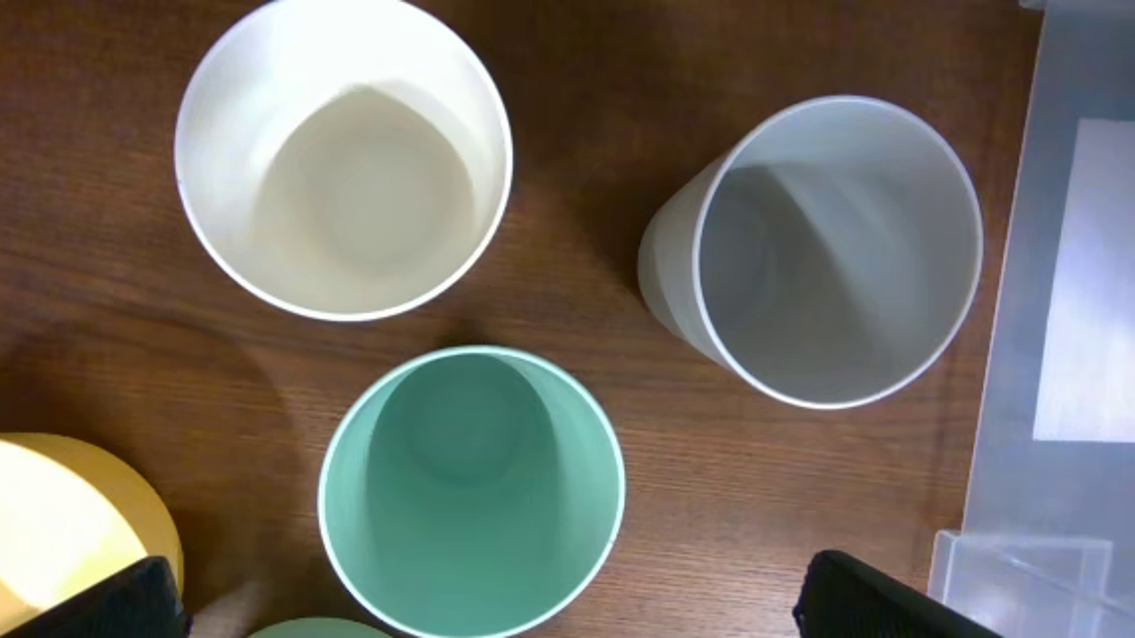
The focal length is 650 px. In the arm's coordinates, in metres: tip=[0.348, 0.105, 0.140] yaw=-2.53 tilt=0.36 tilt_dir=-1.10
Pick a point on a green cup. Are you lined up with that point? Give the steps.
Green cup: pixel (471, 477)
Where the gripper would land: (474, 413)
Offset right in the picture ≈ -0.001 m
Offset up in the picture ≈ -0.025 m
Picture right, in the arm's axes = (cos(yaw), sin(yaw)) = (cos(-2.53), sin(-2.53)) = (-0.819, -0.574)
Picture up, in the arm's axes = (-sin(yaw), cos(yaw)) = (0.574, -0.819)
Move = offset right × picture right + offset up × picture up = -0.001 × (-0.819, -0.574) + (-0.025) × (0.574, -0.819) = (-0.014, 0.021) m
Goal = tip + move = (0.348, 0.105) + (-0.014, 0.021) = (0.334, 0.126) m
Distance to move = √((-0.014)² + 0.021²) = 0.025 m
Lined up (within 0.02 m)? 0.025 ≥ 0.02, so no
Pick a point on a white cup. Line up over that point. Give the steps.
White cup: pixel (812, 248)
Where the gripper would land: (474, 413)
Offset right in the picture ≈ 0.116 m
Offset up in the picture ≈ 0.061 m
Picture right, in the arm's axes = (cos(yaw), sin(yaw)) = (cos(-2.53), sin(-2.53)) = (-0.819, -0.574)
Picture up, in the arm's axes = (-sin(yaw), cos(yaw)) = (0.574, -0.819)
Move = offset right × picture right + offset up × picture up = 0.116 × (-0.819, -0.574) + 0.061 × (0.574, -0.819) = (-0.060, -0.117) m
Goal = tip + move = (0.348, 0.105) + (-0.060, -0.117) = (0.288, -0.012) m
Distance to move = √((-0.060)² + (-0.117)²) = 0.131 m
Already lined up (within 0.02 m)? 0.131 ≥ 0.02, so no
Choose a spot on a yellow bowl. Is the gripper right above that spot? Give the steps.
Yellow bowl: pixel (6, 517)
Where the gripper would land: (474, 413)
Offset right in the picture ≈ -0.172 m
Offset up in the picture ≈ -0.040 m
Picture right, in the arm's axes = (cos(yaw), sin(yaw)) = (cos(-2.53), sin(-2.53)) = (-0.819, -0.574)
Picture up, in the arm's axes = (-sin(yaw), cos(yaw)) = (0.574, -0.819)
Move = offset right × picture right + offset up × picture up = -0.172 × (-0.819, -0.574) + (-0.040) × (0.574, -0.819) = (0.118, 0.131) m
Goal = tip + move = (0.348, 0.105) + (0.118, 0.131) = (0.466, 0.236) m
Distance to move = √(0.118² + 0.131²) = 0.176 m
Lined up (within 0.02 m)? 0.176 ≥ 0.02, so no
